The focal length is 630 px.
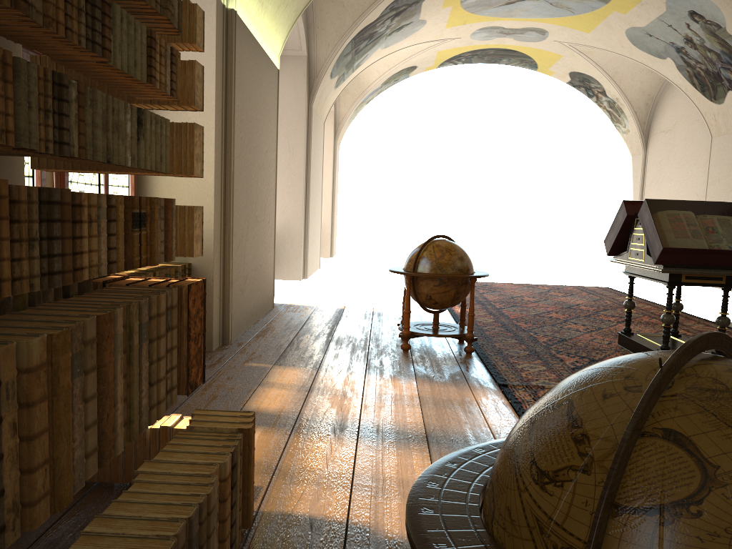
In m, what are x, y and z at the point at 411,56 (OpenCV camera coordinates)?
(1.50, -7.65, 20.97)

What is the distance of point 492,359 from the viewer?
24.4 ft

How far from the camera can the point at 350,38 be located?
14814 mm

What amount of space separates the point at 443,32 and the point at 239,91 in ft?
43.0

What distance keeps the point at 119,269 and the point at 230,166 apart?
17.8ft

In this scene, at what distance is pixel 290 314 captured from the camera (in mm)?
10301

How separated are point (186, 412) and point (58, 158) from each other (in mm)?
3268

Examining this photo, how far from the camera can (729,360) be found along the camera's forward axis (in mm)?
1394

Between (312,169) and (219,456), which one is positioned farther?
(312,169)

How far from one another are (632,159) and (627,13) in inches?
326

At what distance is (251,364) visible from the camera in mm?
6885

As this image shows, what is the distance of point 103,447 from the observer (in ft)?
7.72

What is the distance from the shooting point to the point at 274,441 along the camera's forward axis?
462 centimetres

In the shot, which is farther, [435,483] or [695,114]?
[695,114]

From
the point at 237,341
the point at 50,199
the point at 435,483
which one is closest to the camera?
the point at 435,483

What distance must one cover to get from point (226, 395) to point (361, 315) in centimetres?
491

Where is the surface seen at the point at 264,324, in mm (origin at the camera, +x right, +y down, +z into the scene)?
(-1488, 551, 9256)

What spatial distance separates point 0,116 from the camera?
5.75 feet

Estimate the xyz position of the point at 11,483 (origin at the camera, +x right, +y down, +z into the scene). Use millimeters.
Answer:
(-1005, 558, 1799)

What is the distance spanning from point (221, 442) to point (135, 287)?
0.88m

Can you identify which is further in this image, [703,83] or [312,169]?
[703,83]

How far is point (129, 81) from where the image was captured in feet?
8.56

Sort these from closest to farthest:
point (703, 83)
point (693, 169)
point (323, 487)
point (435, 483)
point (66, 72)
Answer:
point (435, 483)
point (66, 72)
point (323, 487)
point (703, 83)
point (693, 169)
